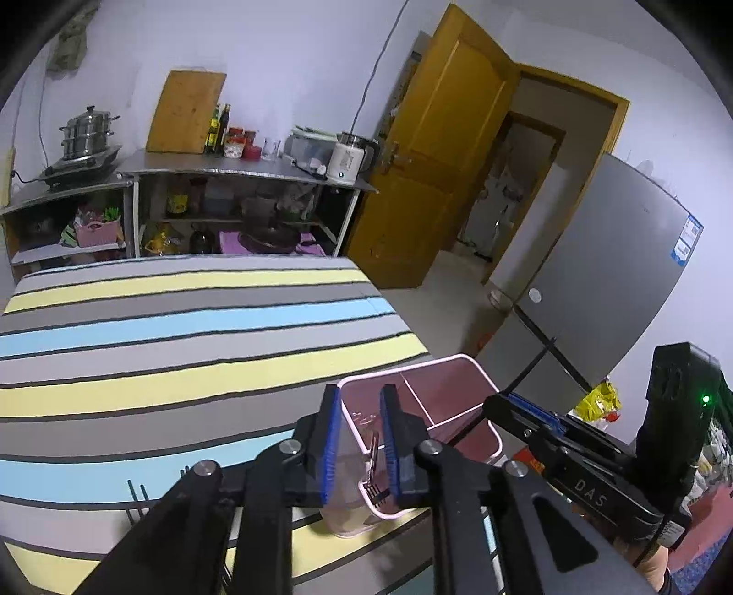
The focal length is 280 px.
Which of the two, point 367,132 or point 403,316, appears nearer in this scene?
point 367,132

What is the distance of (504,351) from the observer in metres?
1.102

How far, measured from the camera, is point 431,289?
2.325m

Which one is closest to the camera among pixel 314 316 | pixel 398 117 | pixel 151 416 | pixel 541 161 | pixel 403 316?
pixel 151 416

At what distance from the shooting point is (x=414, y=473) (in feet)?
0.231

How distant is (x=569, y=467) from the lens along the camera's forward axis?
0.307 ft

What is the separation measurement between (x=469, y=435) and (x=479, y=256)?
3.782m

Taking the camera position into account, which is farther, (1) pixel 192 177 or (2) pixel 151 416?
(1) pixel 192 177

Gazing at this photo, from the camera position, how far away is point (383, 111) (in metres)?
1.402

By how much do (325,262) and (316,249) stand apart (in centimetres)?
91.6

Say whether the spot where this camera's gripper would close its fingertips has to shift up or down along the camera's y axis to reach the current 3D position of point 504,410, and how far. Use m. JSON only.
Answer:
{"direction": "down", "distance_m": 0.024}

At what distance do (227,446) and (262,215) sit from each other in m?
1.368

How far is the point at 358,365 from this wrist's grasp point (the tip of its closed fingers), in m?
0.267

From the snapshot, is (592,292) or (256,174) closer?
(592,292)

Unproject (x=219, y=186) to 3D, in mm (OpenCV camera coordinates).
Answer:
(-722, -669, 1175)

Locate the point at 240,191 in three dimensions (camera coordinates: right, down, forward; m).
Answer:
(-0.648, -0.679, 1.278)

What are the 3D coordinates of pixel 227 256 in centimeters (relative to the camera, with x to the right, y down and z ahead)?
(-26.3, -12.3, 49.1)

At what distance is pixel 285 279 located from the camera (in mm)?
499

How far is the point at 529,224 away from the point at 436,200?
1454mm

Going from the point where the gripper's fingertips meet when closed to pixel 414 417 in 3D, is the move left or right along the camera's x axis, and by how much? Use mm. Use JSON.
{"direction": "right", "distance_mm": 19}

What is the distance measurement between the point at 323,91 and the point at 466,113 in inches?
32.98

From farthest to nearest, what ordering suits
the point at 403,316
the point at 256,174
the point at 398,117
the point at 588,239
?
the point at 403,316
the point at 398,117
the point at 256,174
the point at 588,239

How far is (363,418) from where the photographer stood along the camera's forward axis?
221 mm

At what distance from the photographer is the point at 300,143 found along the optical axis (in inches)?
47.48

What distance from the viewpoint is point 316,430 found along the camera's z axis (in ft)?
0.286

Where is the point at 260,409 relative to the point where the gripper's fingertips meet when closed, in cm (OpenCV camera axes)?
(-11.4, 6.6, 15.8)

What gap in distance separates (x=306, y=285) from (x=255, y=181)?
1137mm
